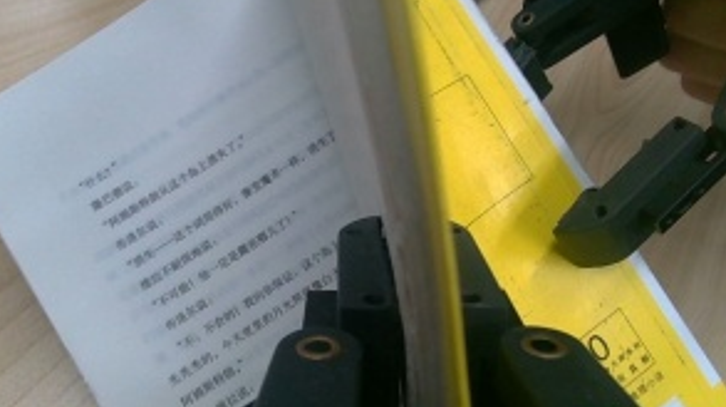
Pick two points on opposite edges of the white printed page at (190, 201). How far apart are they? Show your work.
Real size ≈ 8.9 cm
Opposite edges: (37, 292), (325, 122)
Apparent size = √((325 − 37)² + (292 − 122)²) = 334 px
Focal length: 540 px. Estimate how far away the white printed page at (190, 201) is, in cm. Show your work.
Distance from the camera = focal length × real size / apparent size = 540 × 8.9 / 334 = 14.4 cm
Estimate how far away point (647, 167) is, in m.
0.138
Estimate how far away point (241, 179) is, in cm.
14.9
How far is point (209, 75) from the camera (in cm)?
15.4
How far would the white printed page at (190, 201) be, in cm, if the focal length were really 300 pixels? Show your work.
Distance from the camera = focal length × real size / apparent size = 300 × 8.9 / 334 = 8.0 cm
